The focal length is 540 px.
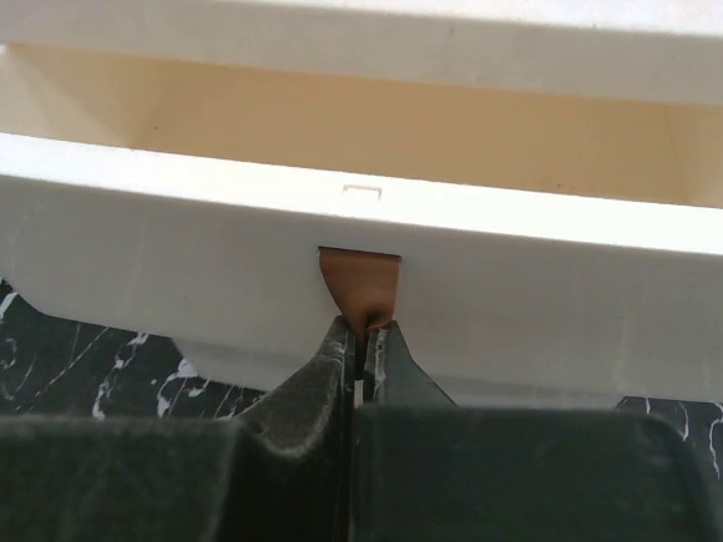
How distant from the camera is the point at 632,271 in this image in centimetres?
12.3

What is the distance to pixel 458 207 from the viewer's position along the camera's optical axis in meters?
0.124

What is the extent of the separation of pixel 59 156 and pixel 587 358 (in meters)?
0.155

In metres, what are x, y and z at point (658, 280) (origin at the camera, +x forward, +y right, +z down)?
(0.124, 0.071, 0.002)

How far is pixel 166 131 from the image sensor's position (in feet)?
0.817

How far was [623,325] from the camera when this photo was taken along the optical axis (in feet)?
0.465

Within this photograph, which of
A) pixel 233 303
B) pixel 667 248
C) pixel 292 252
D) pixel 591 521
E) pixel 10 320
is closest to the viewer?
pixel 591 521

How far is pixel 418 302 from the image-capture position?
148mm

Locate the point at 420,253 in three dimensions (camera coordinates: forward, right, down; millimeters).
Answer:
(131, 15, -4)

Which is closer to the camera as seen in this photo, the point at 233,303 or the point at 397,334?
the point at 397,334

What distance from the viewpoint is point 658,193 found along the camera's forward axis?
0.218m

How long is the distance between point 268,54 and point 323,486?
0.440ft

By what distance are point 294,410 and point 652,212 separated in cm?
9.3

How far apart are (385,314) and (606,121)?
165mm

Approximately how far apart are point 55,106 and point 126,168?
0.278 ft

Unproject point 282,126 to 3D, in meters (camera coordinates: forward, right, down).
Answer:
(0.249, -0.036, -0.066)

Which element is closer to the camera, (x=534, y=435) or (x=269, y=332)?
(x=534, y=435)

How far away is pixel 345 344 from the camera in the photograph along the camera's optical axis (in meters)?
0.119

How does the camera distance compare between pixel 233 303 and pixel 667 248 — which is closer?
pixel 667 248

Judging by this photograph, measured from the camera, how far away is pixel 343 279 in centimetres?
13.6

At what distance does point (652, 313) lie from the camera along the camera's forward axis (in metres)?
0.135

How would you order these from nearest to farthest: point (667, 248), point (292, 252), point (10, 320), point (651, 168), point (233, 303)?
point (667, 248)
point (292, 252)
point (233, 303)
point (651, 168)
point (10, 320)
